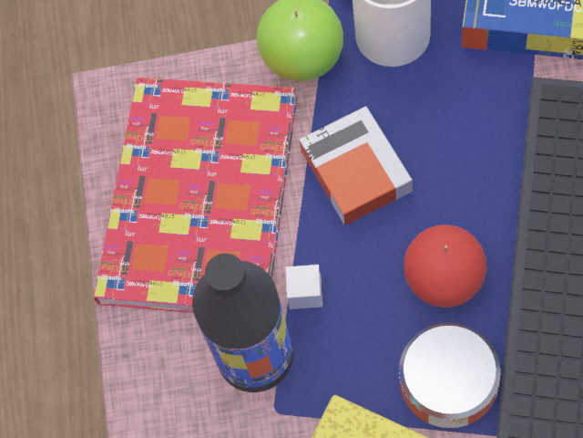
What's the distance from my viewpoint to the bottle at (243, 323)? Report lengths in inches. 39.6
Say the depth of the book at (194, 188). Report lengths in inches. 47.5
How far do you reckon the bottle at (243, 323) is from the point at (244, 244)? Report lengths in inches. 7.2
